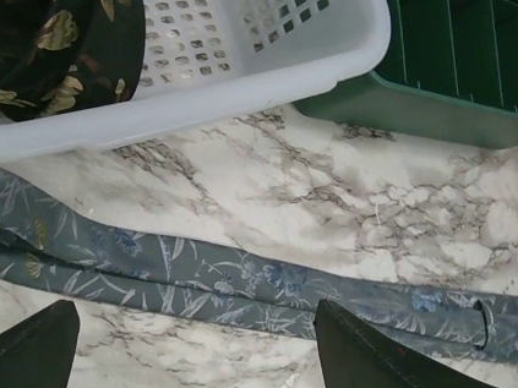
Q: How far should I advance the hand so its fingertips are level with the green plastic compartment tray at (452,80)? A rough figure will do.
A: About 0.26 m
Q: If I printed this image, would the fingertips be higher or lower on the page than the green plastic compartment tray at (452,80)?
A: Lower
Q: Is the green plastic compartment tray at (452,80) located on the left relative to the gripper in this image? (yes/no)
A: No
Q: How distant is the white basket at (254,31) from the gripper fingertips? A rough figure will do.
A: About 0.26 m
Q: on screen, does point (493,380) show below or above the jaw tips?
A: Below
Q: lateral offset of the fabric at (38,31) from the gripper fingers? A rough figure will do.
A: Left by 0.07 m
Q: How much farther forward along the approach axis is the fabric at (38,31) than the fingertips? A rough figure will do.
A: About 0.13 m
